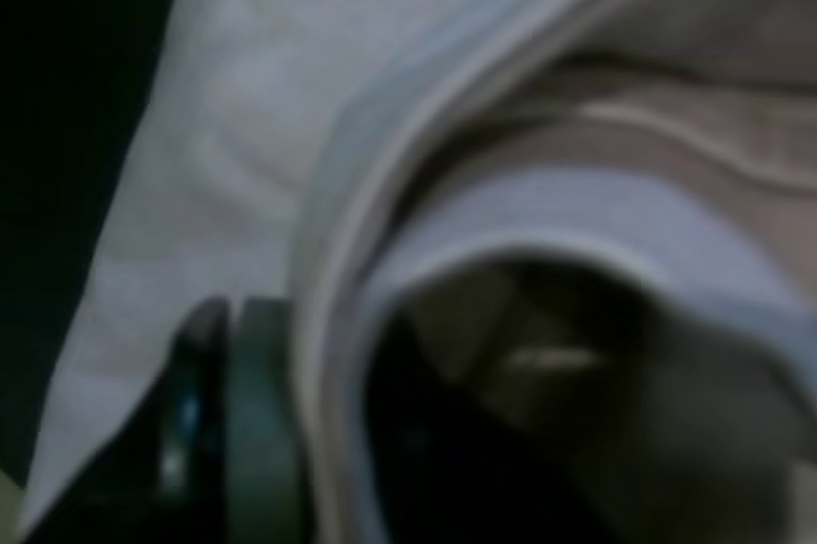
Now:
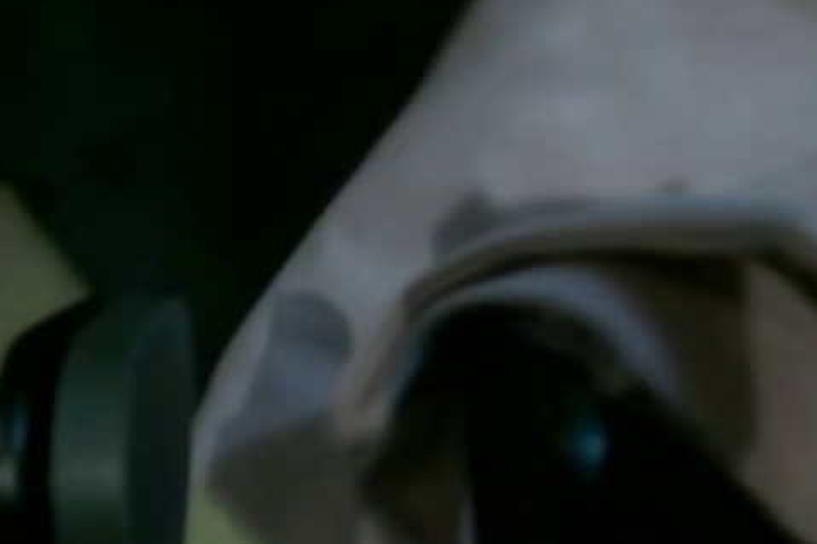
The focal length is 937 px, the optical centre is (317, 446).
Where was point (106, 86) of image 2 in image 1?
out of view
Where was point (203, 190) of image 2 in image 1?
[19, 285]
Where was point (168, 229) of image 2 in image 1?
[0, 333]
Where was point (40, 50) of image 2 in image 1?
out of view
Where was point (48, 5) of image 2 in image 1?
out of view
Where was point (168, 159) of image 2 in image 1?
out of view
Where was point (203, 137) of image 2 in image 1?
[8, 238]
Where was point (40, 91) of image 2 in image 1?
out of view
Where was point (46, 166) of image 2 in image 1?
out of view
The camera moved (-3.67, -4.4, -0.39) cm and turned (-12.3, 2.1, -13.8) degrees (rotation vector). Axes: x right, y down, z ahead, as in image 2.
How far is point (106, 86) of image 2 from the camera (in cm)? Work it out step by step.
Same point in image 1: out of view, so can't triangulate
Depth by eye: about 22.1 cm
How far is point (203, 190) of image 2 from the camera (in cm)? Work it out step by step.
Same point in image 1: (19, 285)
Lens distortion: small
With the camera's turn undone = (19, 285) rotated by (12.3, -2.1, 13.8) degrees = (35, -14)
Shift in y = -14 - 190 = -204 px
Pixels from centre = -14 - 446 = -460 px
Depth = (focal length * move down - pixels from centre * move ahead) / shift = (937 * (-4.4) - (-460) * (-0.39)) / (-204) = (-4122.8 - 179.4) / (-204) = -4302.2 / (-204) = 21.1 cm
